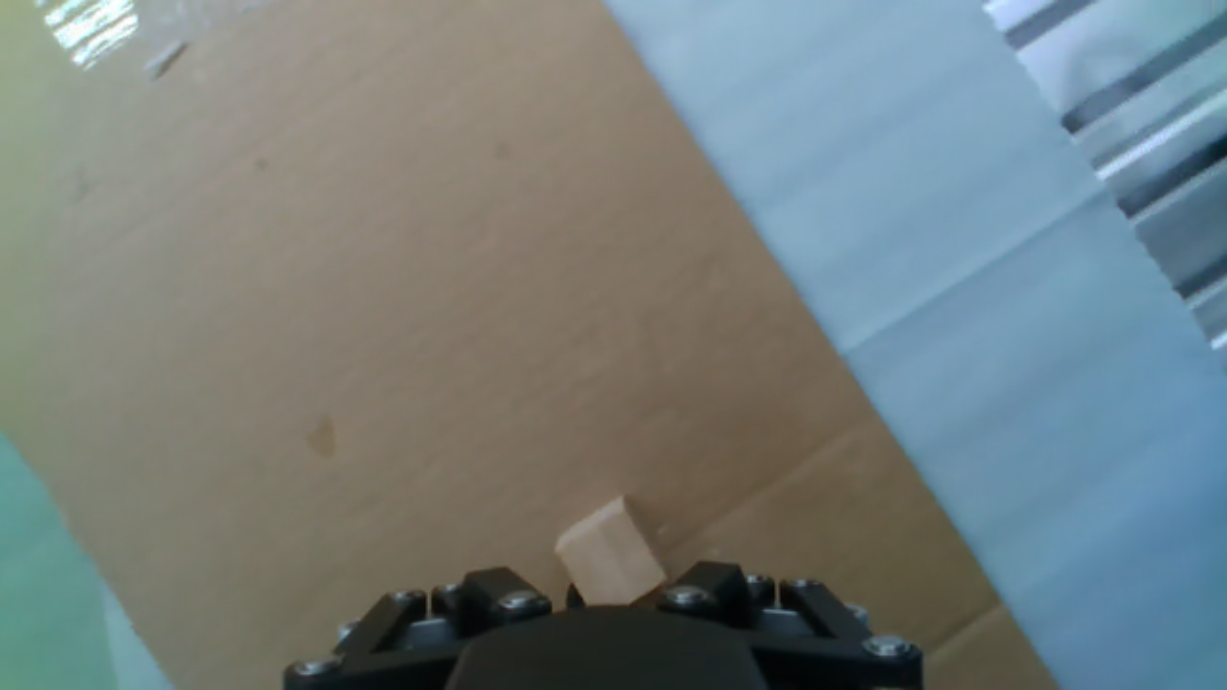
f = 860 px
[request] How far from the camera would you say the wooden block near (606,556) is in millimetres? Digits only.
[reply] 306
